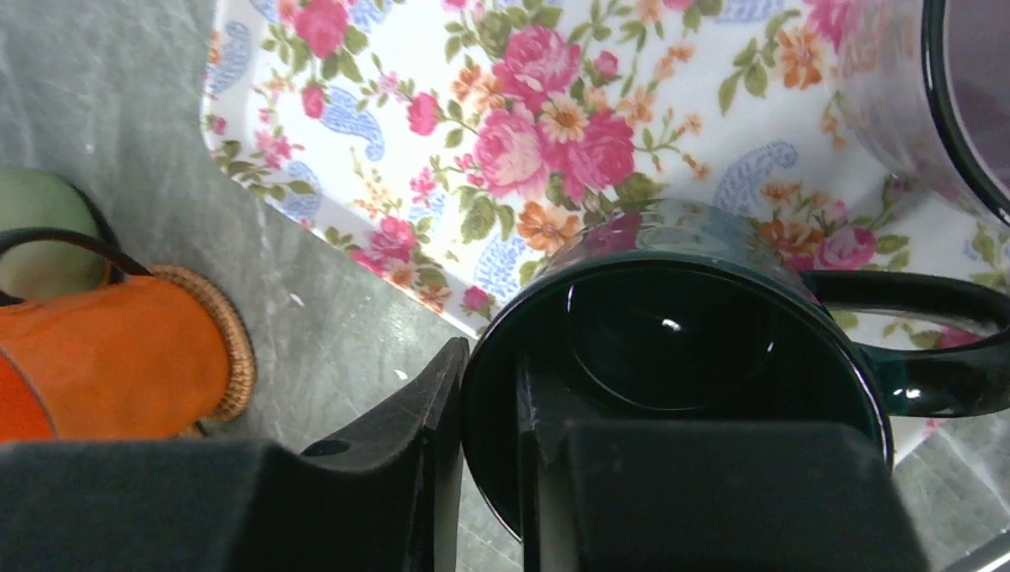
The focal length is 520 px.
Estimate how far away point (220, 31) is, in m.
0.21
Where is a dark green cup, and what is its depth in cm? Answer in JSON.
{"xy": [680, 344], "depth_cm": 15.4}
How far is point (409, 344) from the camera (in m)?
0.24
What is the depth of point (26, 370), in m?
0.20
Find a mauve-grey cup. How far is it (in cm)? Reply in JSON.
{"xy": [942, 95], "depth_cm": 7.6}
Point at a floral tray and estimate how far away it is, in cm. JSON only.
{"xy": [475, 119], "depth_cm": 19.4}
